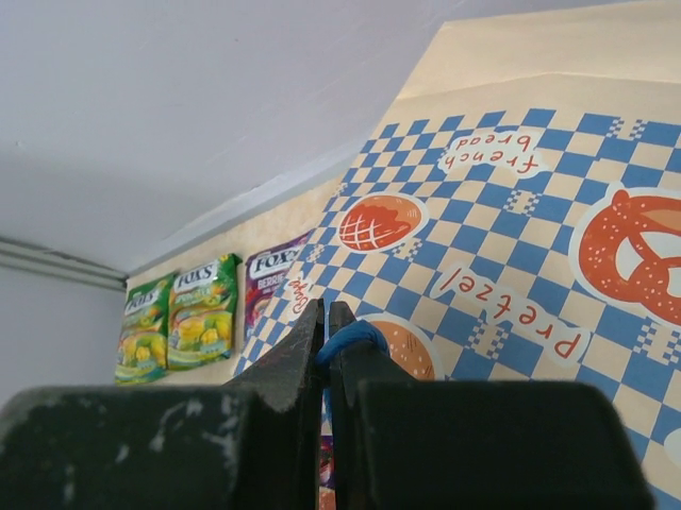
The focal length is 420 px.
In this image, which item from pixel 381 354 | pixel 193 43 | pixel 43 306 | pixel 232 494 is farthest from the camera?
pixel 43 306

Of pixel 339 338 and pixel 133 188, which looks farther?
pixel 133 188

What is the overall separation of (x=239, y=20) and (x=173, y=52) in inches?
2.90

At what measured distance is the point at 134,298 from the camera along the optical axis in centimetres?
69.1

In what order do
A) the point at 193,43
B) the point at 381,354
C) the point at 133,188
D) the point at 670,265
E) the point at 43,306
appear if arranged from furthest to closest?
the point at 43,306, the point at 133,188, the point at 193,43, the point at 670,265, the point at 381,354

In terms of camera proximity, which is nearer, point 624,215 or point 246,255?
point 624,215

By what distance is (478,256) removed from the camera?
17.2 cm

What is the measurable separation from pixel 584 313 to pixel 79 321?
802mm

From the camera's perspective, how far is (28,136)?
0.471 m

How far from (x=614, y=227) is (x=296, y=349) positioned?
13.0 cm

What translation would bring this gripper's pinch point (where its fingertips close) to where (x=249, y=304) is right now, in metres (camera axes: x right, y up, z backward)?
(-0.107, -0.036, -0.362)

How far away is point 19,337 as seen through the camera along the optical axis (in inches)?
25.51

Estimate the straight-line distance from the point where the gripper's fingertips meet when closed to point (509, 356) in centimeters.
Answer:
6.7

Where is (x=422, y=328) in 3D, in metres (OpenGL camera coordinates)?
(0.033, -0.028, -0.167)

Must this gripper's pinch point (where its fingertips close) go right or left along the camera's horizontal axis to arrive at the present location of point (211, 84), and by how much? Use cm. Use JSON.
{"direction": "left", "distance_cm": 13.0}

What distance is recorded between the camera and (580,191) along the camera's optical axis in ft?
0.545

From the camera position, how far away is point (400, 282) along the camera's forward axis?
181 millimetres

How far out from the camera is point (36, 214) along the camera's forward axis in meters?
0.610

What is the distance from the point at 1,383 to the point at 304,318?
712 mm

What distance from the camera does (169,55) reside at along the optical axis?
15.54 inches

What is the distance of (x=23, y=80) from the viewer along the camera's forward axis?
1.324 ft

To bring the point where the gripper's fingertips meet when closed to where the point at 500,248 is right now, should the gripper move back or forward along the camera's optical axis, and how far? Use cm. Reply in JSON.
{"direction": "forward", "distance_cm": 2.1}

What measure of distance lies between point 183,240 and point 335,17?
0.441m

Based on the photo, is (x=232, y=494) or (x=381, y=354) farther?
(x=381, y=354)

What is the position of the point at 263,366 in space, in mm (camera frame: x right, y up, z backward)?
(-17, -23, -91)

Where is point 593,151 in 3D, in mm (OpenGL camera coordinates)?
(105, 45, -171)
